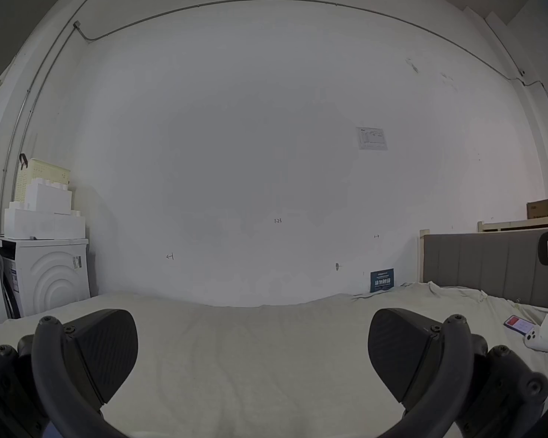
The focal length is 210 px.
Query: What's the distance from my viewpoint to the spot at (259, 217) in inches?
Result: ~46.0 inches.
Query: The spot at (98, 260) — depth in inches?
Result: ~42.8 inches.
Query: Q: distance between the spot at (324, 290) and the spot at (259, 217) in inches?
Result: ~22.1 inches.
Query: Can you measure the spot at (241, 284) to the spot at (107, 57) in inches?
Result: ~95.5 inches.
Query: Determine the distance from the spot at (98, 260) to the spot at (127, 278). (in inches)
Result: ~11.1 inches.
